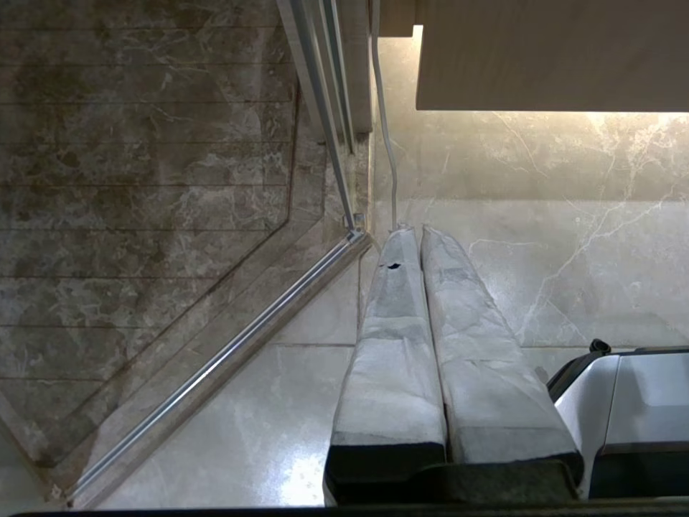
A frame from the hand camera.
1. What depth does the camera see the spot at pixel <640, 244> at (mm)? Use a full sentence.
In this image, the depth of the spot at pixel <640, 244> is roughly 732 mm.
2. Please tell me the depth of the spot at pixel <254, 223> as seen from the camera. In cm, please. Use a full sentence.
Looking through the camera, the spot at pixel <254, 223> is about 78.6 cm away.
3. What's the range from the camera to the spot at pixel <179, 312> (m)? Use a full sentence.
From where the picture was taken, the spot at pixel <179, 312> is about 0.749 m away.
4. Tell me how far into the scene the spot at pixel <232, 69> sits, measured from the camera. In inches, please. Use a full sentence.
The spot at pixel <232, 69> sits 34.4 in from the camera.
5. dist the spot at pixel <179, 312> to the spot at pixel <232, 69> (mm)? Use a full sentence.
Between the spot at pixel <179, 312> and the spot at pixel <232, 69>, the distance is 457 mm.
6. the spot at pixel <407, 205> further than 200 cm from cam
Nope
